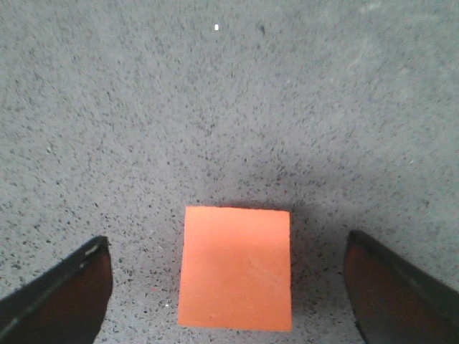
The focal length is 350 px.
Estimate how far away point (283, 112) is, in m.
0.295
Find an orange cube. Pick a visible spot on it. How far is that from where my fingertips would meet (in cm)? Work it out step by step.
Where the fingertips would meet: pixel (236, 260), depth ≈ 11.7 cm
Orange cube: pixel (234, 283), depth ≈ 18.6 cm
Ahead = object depth − fingertip depth = 18.6 − 11.7 = 6.9 cm
Right of the fingertips ≈ 0.1 cm
Down from the fingertips ≈ 3.1 cm
Distance = √(ahead² + right² + down²) = √(6.9² + 0.1² + 3.1²) = 7.6 cm
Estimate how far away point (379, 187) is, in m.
0.276
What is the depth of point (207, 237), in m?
0.194
